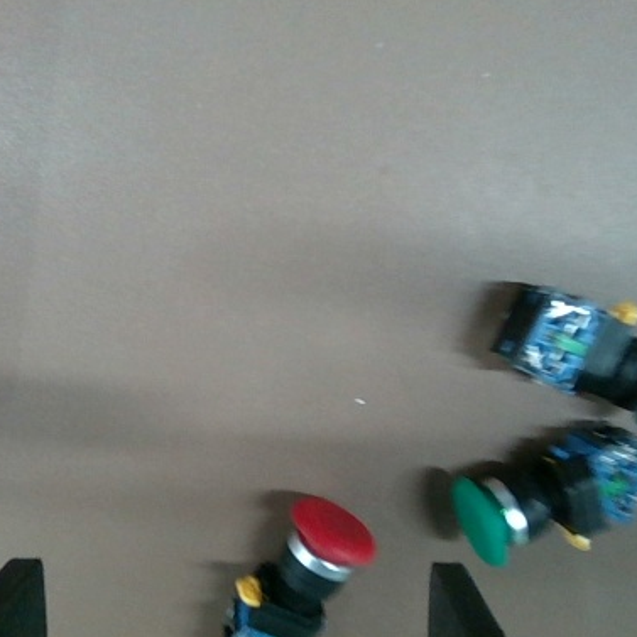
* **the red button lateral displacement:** 1.3 inches to the right
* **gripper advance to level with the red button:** 3.8 inches
